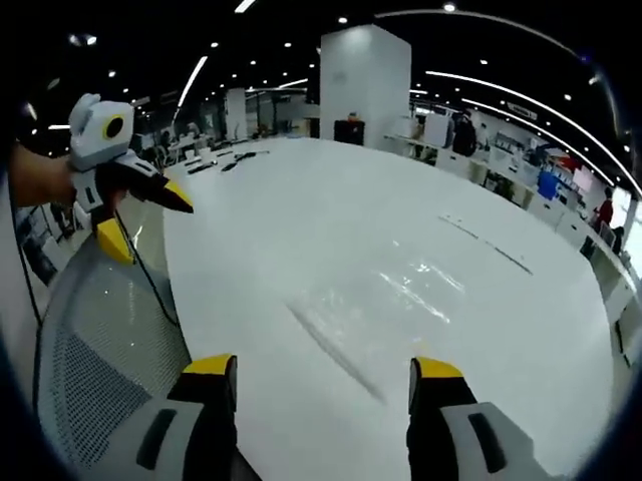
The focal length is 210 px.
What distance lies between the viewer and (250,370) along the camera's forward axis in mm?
193

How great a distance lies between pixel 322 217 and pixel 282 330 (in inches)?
10.78

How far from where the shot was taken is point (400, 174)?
0.749m

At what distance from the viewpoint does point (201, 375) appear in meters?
0.070

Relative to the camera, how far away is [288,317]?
0.250 metres

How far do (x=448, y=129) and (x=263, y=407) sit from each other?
2.798 m

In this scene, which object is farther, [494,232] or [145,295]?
[494,232]

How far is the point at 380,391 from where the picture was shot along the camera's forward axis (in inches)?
6.93

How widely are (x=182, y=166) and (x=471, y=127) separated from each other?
2818mm

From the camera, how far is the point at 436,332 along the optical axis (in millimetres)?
226

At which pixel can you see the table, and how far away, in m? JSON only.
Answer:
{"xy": [301, 200], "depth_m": 0.516}

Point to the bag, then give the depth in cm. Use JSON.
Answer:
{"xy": [391, 301], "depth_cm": 27.0}

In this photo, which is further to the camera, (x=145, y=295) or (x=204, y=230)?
(x=204, y=230)

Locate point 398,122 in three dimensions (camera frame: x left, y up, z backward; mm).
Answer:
(-1010, 1762, -2241)

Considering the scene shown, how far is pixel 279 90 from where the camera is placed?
4.805 m

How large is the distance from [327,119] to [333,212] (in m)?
3.212

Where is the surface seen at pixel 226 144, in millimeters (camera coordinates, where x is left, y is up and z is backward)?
(2729, 3220, -5019)

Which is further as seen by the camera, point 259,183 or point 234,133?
point 234,133

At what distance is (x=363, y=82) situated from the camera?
2180mm
